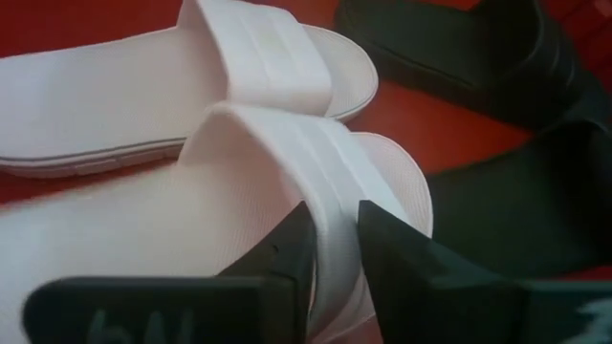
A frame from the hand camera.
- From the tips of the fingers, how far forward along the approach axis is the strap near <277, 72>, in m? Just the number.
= 0.089
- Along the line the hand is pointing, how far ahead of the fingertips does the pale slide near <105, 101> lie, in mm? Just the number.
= 101
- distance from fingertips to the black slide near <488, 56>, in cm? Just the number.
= 25.4
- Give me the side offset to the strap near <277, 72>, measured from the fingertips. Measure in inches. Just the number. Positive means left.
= 1.0
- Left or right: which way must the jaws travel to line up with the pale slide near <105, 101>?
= left
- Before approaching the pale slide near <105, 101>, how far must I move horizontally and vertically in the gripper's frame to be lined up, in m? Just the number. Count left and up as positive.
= 0.136, 0.028
